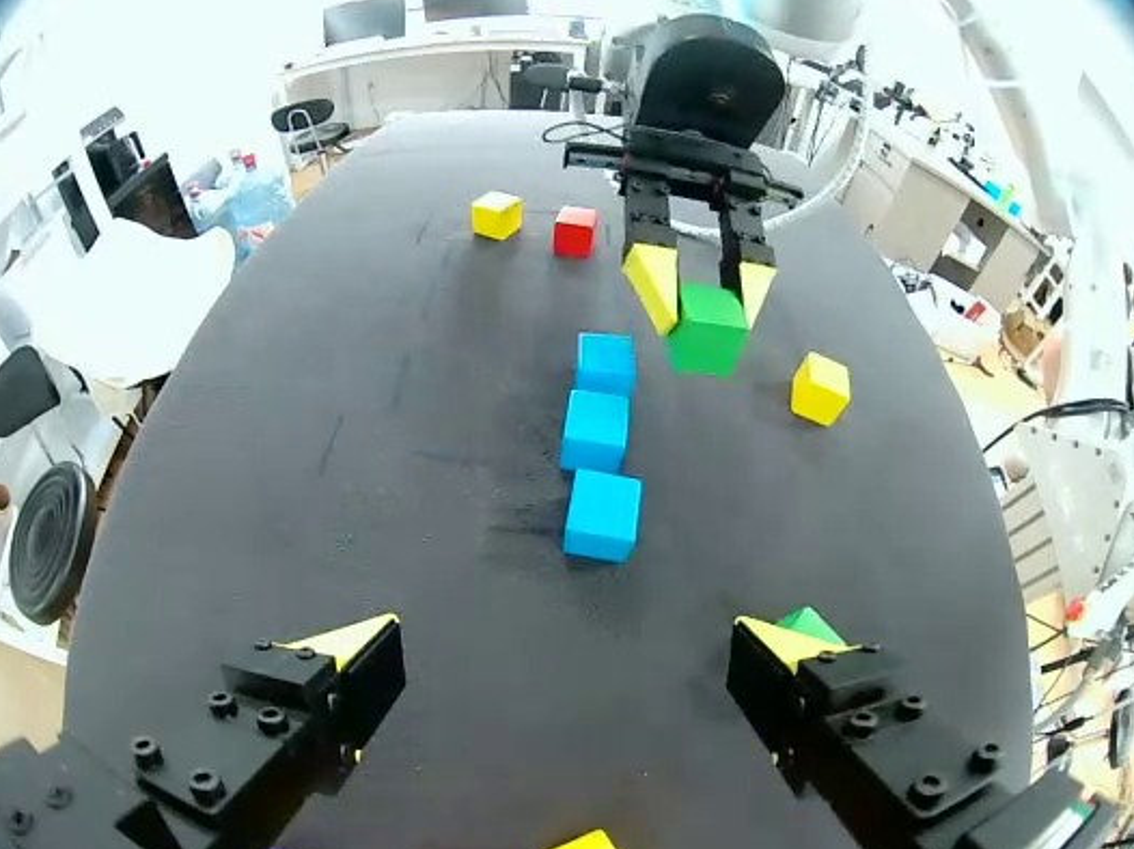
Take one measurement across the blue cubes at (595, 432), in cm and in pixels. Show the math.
True span ≈ 3.1 cm
Opposite edges: (563, 432), (628, 432)
Span in pixels = 628 − 563 = 65 px
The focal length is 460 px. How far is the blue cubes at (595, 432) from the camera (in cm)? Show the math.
Distance = focal length × true span ÷ span in pixels = 460 × 3.1 ÷ 65 = 21.9 cm
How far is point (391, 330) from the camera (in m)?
0.284
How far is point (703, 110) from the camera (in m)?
0.173
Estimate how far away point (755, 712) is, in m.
0.081
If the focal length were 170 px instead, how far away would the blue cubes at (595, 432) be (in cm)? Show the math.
Distance = focal length × true span ÷ span in pixels = 170 × 3.1 ÷ 65 = 8.1 cm
